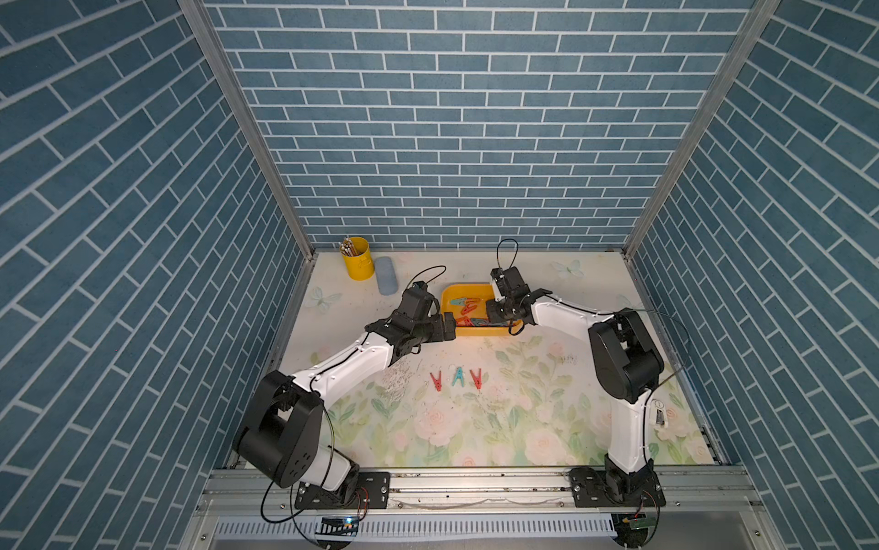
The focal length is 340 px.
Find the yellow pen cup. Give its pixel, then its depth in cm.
(360, 266), 107.7 cm
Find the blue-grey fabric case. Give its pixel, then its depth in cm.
(386, 278), 112.0 cm
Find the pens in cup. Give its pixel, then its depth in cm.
(346, 247), 100.0 cm
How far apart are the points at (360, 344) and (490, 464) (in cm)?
46.0
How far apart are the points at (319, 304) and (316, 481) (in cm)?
61.5
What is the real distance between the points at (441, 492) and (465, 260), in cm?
71.9
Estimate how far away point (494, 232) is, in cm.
120.4
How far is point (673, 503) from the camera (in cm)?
74.1
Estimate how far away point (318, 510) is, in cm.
72.5
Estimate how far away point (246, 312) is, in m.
0.91
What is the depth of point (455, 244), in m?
1.26
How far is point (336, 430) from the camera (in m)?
0.84
